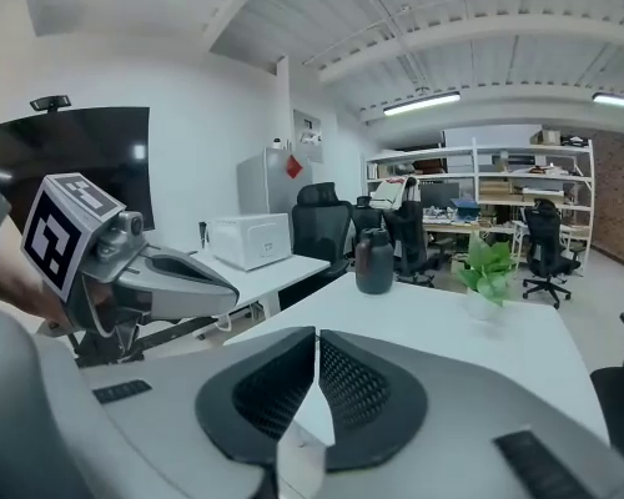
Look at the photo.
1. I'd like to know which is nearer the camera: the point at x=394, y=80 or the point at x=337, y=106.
point at x=394, y=80
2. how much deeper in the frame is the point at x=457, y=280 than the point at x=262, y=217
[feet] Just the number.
3.7
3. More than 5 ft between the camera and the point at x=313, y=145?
yes
